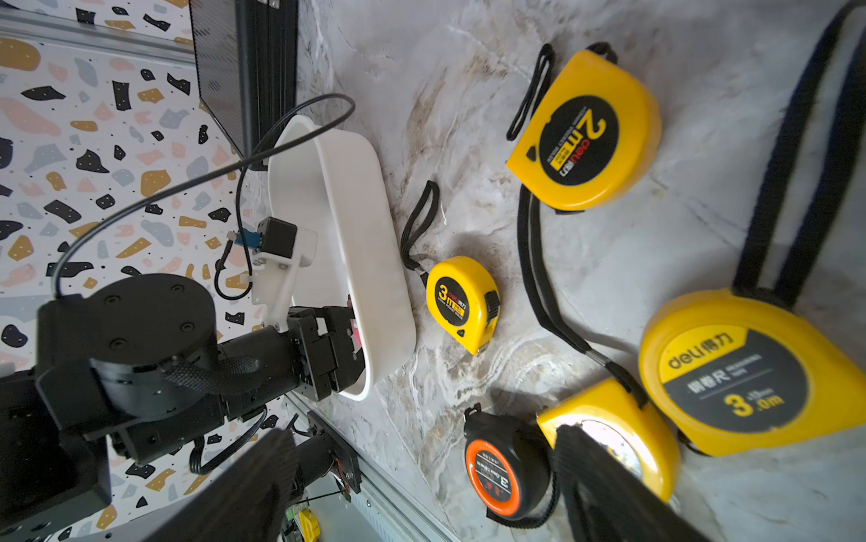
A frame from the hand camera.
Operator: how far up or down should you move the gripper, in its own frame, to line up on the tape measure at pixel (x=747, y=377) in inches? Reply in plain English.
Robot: In the wrist camera image, the vertical offset of the tape measure at pixel (x=747, y=377) from the gripper's pointing line is 0.3 inches up.
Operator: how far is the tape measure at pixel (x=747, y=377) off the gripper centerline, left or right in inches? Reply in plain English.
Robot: The sideways correction needed to align the end effector with the tape measure at pixel (x=747, y=377) is 4.5 inches right.
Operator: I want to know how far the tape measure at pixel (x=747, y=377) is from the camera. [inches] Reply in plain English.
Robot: Seen from the camera, the tape measure at pixel (x=747, y=377) lies at a depth of 4.3 inches.
